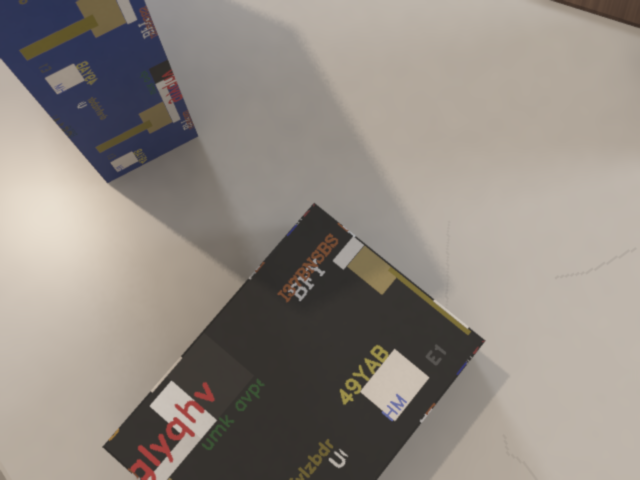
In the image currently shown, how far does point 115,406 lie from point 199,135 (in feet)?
0.298

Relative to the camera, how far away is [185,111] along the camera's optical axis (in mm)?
240

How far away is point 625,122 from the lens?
26.5cm

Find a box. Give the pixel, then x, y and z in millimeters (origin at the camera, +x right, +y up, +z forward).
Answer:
(301, 371), at (-5, -36, 220)

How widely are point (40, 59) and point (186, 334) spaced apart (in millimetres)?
101

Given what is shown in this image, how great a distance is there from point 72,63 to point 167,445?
0.337 feet

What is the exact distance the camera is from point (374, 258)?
22.7 cm

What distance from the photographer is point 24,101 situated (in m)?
0.265

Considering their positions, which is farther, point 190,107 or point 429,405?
point 190,107

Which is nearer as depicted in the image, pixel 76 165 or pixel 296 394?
pixel 296 394

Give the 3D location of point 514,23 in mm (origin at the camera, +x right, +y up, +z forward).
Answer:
(67, 74, 273)

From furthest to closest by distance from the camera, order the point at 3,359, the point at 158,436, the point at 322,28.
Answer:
1. the point at 322,28
2. the point at 3,359
3. the point at 158,436

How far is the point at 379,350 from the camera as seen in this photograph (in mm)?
221

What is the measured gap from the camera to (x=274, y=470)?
0.701 feet

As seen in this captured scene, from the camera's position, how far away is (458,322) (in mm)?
223

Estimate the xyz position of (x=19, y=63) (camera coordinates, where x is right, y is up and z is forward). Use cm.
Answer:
(-6.6, 3.9, 17.5)

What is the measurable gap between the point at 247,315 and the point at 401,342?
44 millimetres

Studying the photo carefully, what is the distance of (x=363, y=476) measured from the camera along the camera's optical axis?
21.4 centimetres
